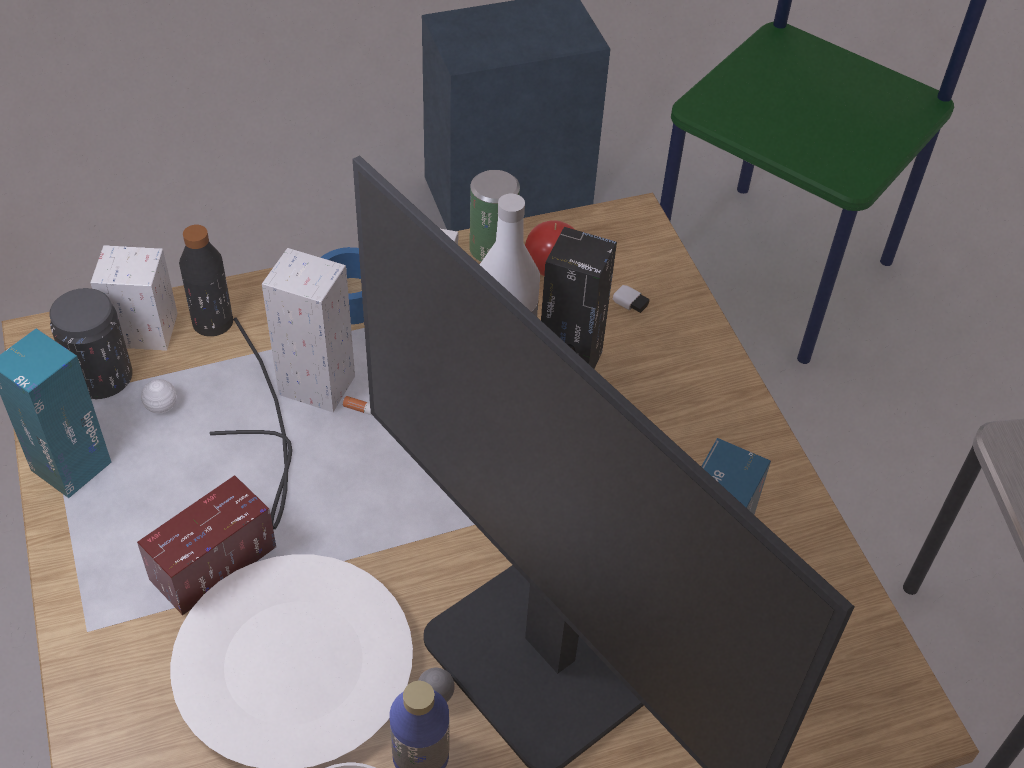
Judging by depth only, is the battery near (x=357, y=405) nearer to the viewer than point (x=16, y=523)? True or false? true
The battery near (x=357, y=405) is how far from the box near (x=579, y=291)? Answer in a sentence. The box near (x=579, y=291) and the battery near (x=357, y=405) are 0.31 m apart.
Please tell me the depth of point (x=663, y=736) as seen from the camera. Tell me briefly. Along the camera's viewing axis, point (x=663, y=736) is 1.39 m out.
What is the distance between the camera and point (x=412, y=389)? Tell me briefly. The depth at point (x=412, y=389) is 1.34 m.
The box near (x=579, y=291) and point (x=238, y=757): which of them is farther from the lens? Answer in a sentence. Measured from the camera, the farther of the box near (x=579, y=291) and point (x=238, y=757) is the box near (x=579, y=291).
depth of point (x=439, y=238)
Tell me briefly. Point (x=439, y=238) is at a depth of 1.13 m.
